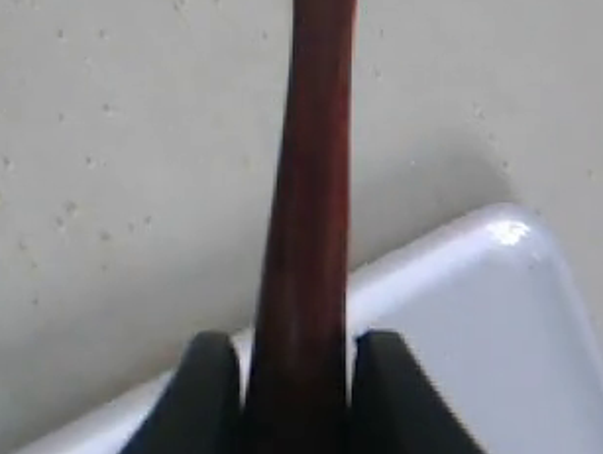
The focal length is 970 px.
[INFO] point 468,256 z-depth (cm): 36
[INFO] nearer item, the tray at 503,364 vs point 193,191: point 193,191
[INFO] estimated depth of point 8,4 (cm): 28
